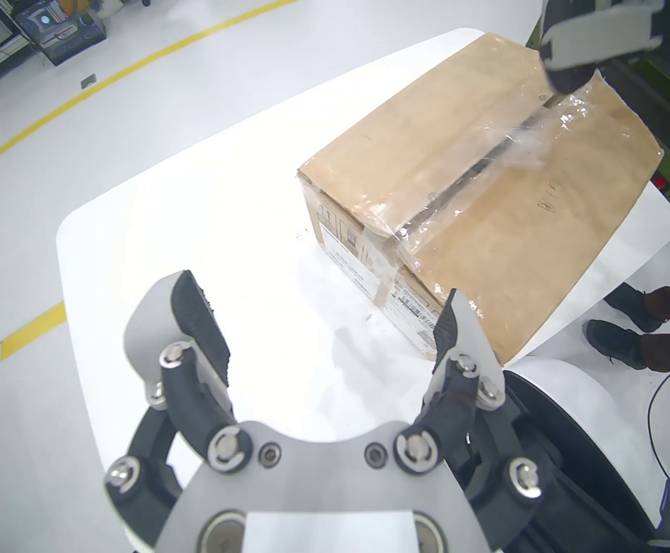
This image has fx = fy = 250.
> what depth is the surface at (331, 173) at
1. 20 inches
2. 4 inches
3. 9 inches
3. 9 inches
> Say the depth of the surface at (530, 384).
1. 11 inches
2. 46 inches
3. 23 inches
3. 23 inches
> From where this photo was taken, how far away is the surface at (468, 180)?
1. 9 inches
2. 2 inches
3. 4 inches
1. 9 inches
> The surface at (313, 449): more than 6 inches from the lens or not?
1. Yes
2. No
2. No
